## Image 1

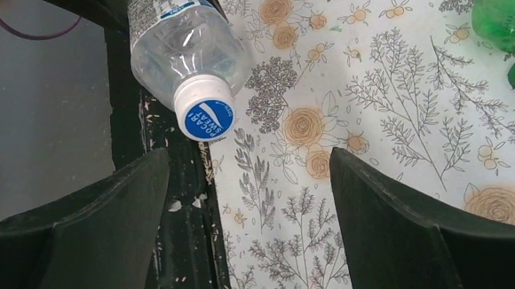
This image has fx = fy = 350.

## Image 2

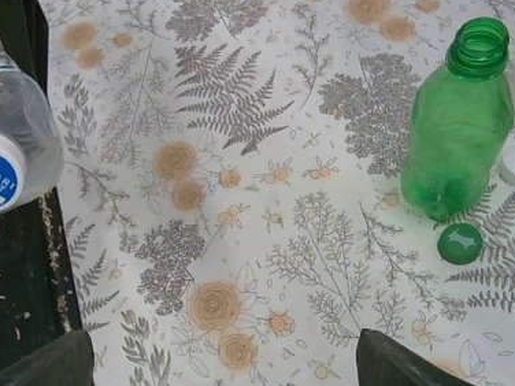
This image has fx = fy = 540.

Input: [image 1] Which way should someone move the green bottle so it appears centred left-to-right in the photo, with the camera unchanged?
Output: left
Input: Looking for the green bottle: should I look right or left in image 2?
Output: right
